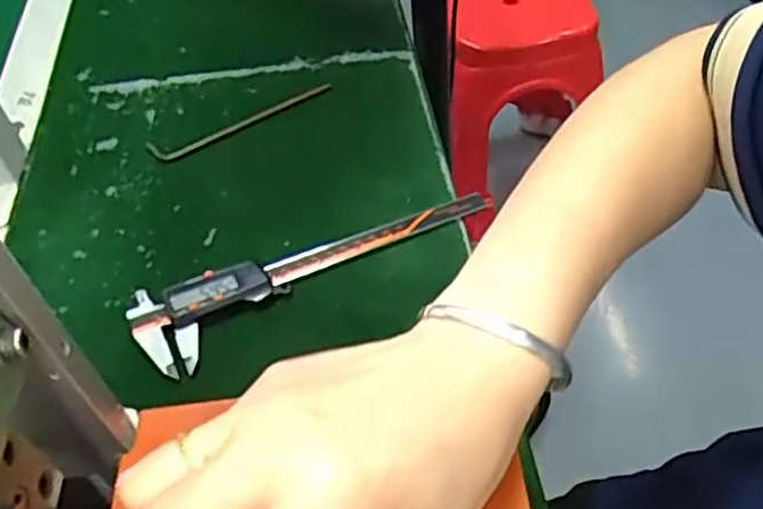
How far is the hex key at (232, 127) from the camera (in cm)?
55.6
